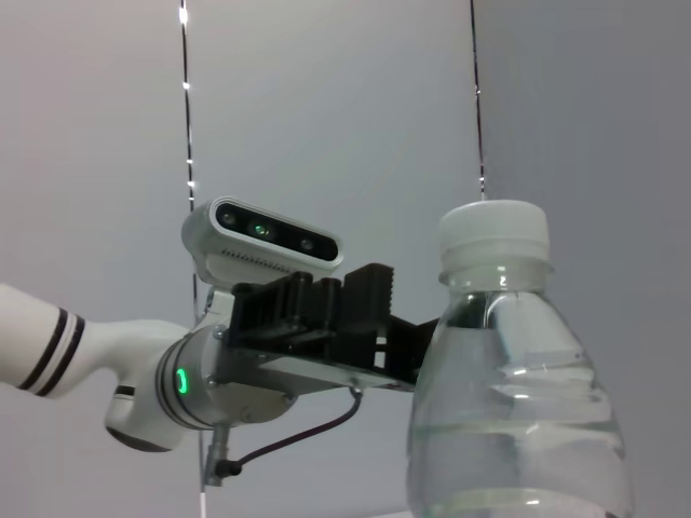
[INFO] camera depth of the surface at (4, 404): 72.7 cm
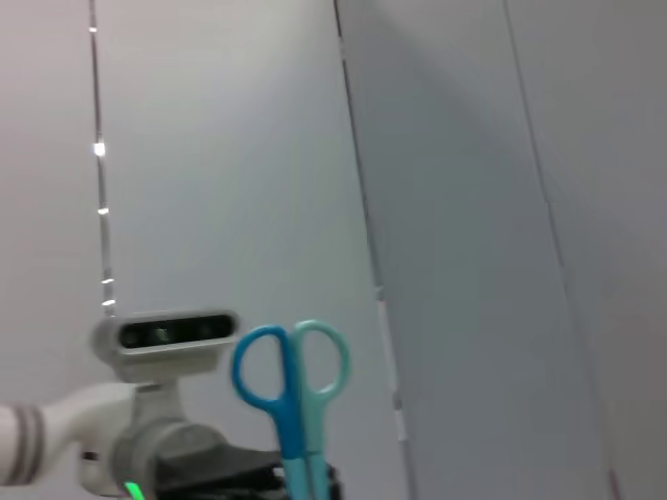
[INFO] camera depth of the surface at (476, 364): 77.2 cm
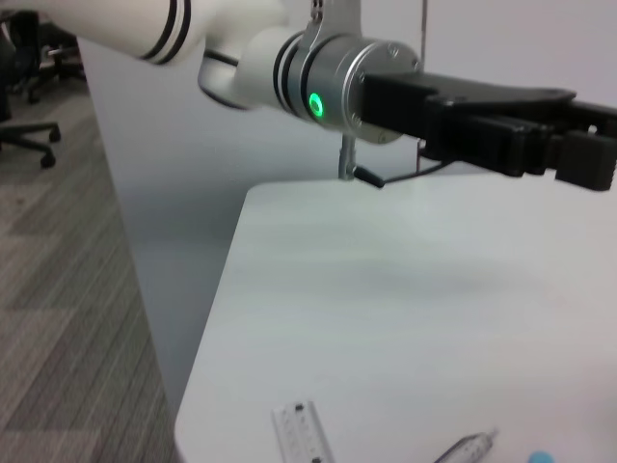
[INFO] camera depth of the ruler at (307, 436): 38.3 cm
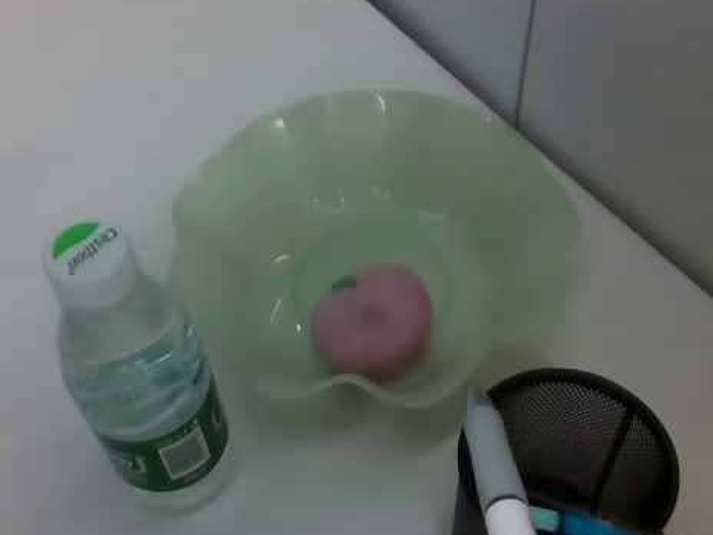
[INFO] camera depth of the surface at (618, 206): 57.3 cm
